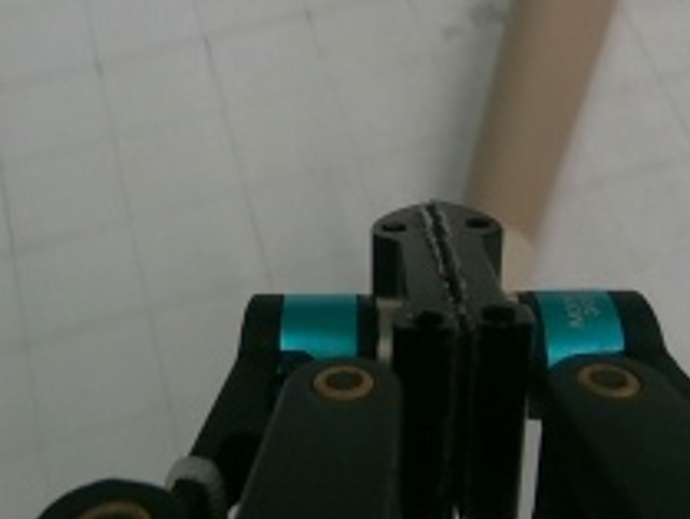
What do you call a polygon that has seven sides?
A heptagon

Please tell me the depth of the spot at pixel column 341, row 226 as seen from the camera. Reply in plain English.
The picture puts the spot at pixel column 341, row 226 at a depth of 6 inches.

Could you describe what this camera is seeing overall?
A black robotic gripper with teal metallic parts and brass-coloured rings at its joints fills the lower part of the view. Beyond it is a pale surface marked with thin lines, and a blurry tan, rod-like object extends in from the top edge.

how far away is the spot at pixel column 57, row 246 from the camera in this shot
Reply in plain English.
The spot at pixel column 57, row 246 has a depth from the camera of 6 inches.

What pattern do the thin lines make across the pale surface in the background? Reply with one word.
Grid

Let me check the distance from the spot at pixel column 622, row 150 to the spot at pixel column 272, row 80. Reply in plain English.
The distance from the spot at pixel column 622, row 150 to the spot at pixel column 272, row 80 is 3 inches.

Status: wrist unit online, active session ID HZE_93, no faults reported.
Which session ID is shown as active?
The active session ID is HZE_93.

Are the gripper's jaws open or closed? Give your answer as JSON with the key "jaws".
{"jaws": "closed"}

